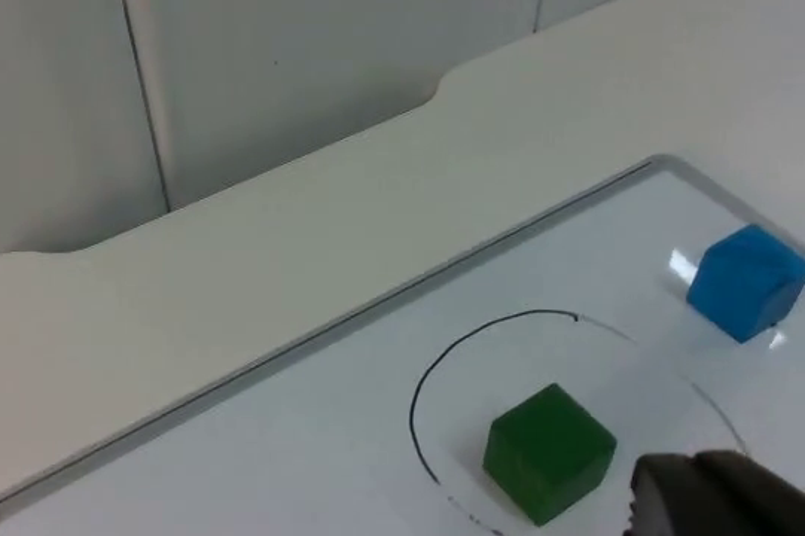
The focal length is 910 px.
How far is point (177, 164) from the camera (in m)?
0.744
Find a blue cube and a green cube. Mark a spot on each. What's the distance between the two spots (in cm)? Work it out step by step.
Blue cube: at (743, 280), depth ≈ 58.9 cm
Green cube: at (548, 453), depth ≈ 49.3 cm
Difference across the image ≈ 17.3 cm
Depth difference = 58.9 - 49.3 = 9.6 cm
Total distance = √(difference across the image² + depth difference²) = √(17.3² + 9.6²) = 19.8 cm
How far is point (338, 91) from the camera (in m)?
0.799
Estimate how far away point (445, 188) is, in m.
0.736
